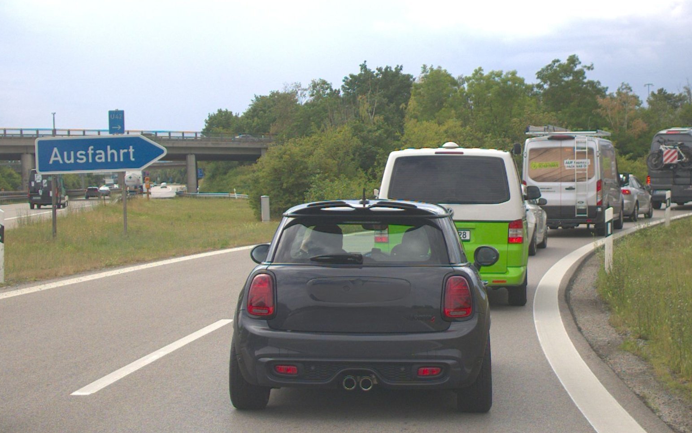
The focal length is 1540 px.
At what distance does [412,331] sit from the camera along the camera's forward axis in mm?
9706

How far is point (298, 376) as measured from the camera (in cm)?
962

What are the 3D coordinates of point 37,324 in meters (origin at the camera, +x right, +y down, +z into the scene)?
(-3.28, 1.14, 16.41)

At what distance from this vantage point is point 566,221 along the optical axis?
37034mm

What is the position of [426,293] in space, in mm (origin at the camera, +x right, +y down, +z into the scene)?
(508, 481, 9707)

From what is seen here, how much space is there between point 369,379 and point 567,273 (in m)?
14.9

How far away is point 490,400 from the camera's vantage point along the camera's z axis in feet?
32.3

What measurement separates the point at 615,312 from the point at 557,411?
8.39 m

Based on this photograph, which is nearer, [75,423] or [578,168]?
[75,423]

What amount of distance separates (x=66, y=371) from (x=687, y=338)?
538 cm

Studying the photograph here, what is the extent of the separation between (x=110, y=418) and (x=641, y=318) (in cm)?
871

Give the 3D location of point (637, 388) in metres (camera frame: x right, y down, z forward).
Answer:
(2.21, 1.30, 11.65)

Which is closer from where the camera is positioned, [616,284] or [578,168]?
[616,284]

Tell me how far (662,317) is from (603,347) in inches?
52.3

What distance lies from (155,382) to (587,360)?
3.88 meters

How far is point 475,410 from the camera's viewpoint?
9991 mm

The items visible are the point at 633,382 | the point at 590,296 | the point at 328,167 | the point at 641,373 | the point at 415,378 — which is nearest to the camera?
the point at 415,378

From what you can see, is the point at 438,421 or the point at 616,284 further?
the point at 616,284

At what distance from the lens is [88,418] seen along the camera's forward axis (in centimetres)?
1000

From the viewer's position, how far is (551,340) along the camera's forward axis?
49.0ft

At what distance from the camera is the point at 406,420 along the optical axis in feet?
33.0

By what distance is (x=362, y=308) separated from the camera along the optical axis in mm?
9835

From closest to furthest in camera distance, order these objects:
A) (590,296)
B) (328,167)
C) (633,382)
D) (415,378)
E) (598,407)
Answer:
(415,378) → (598,407) → (633,382) → (590,296) → (328,167)
